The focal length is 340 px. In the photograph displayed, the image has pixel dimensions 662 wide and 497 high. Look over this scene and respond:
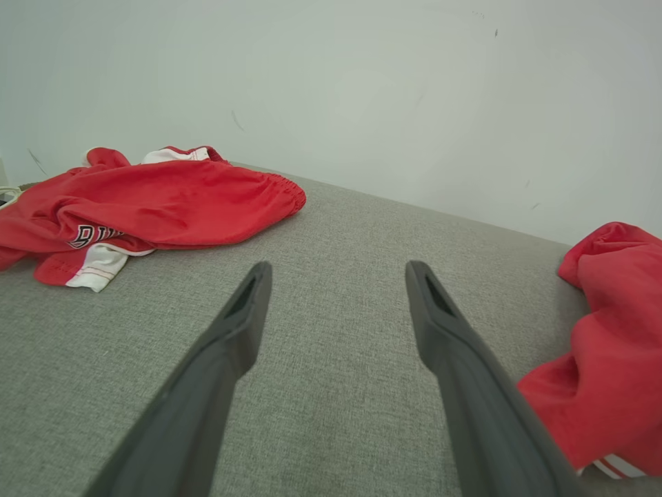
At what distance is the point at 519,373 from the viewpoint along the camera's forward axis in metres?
0.219

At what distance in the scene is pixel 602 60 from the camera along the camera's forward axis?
47.0 centimetres

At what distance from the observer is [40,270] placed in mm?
219

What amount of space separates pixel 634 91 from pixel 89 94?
919mm

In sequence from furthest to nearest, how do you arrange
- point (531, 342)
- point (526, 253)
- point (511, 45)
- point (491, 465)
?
point (511, 45)
point (526, 253)
point (531, 342)
point (491, 465)

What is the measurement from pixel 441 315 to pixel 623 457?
0.177m

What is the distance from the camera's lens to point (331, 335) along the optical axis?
0.220 metres

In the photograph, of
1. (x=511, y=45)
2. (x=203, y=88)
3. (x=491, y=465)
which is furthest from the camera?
(x=203, y=88)

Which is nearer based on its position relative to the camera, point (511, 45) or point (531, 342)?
point (531, 342)

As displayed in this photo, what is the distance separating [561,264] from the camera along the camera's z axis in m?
0.365

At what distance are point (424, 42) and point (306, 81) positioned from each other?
0.629ft

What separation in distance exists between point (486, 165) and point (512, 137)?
0.057 meters

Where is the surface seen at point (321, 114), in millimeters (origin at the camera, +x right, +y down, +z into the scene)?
(-17, -227, 565)

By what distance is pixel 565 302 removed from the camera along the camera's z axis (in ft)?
0.964

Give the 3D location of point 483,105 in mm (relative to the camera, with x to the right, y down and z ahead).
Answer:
(243, -227, 523)

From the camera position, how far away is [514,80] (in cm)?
50.0

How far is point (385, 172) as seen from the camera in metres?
0.596

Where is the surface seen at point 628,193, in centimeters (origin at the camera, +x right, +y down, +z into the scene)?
(50.9, -9.4, 55.3)

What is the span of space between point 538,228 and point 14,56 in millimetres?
1024

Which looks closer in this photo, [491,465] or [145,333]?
[491,465]

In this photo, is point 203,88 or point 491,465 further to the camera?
point 203,88

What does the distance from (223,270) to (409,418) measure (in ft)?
0.524

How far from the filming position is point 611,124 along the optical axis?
1.667 ft
